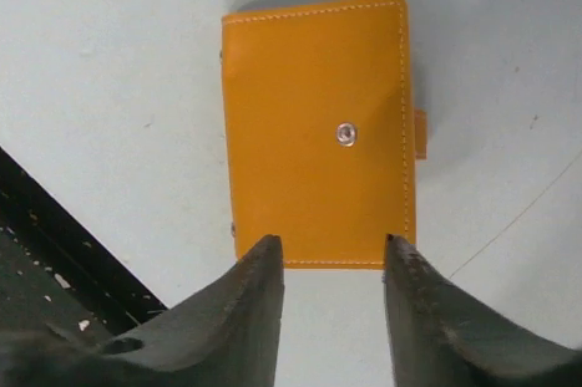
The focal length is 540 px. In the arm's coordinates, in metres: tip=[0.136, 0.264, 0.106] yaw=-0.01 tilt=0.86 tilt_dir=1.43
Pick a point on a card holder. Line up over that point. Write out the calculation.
Card holder: pixel (320, 128)
Where the gripper would land: (310, 224)
Offset right in the picture ≈ 0.005 m
Offset up in the picture ≈ 0.037 m
Picture right, in the arm's axes = (cos(yaw), sin(yaw)) = (cos(-0.01), sin(-0.01)) = (1.000, -0.010)
Picture up, in the arm's axes = (-sin(yaw), cos(yaw)) = (0.010, 1.000)
Move = offset right × picture right + offset up × picture up = 0.005 × (1.000, -0.010) + 0.037 × (0.010, 1.000) = (0.005, 0.037) m
Target = tip + move = (0.136, 0.264) + (0.005, 0.037) = (0.141, 0.301) m
Length of the move = √(0.005² + 0.037²) = 0.037 m
Lined up to begin with (within 0.02 m)? 0.037 ≥ 0.02, so no
